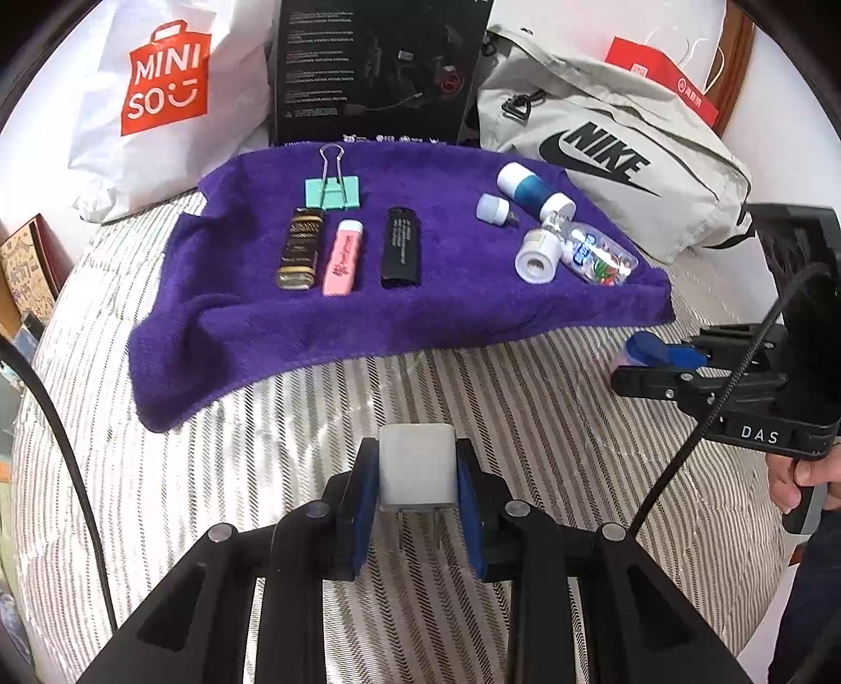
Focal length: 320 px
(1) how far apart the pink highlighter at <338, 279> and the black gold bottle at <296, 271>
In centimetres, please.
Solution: Just about 2.7 centimeters.
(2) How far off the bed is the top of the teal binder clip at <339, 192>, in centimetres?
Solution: Its top is 2.7 centimeters up.
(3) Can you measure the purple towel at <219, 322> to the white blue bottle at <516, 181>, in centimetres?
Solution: roughly 27.1 centimeters
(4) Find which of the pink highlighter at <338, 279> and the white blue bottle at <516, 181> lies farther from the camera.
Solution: I'd go with the white blue bottle.
